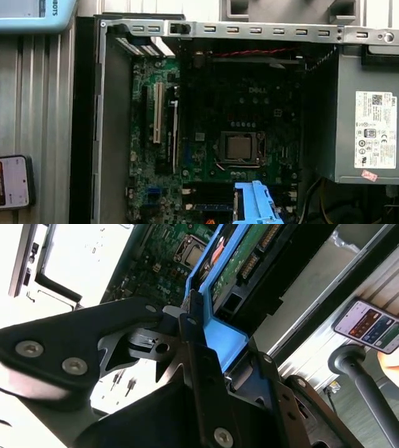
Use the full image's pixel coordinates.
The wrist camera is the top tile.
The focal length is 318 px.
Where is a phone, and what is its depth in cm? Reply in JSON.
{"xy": [7, 182], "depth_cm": 45.5}
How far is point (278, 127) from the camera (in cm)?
45.7
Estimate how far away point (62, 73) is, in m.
0.47
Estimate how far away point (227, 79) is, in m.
0.46
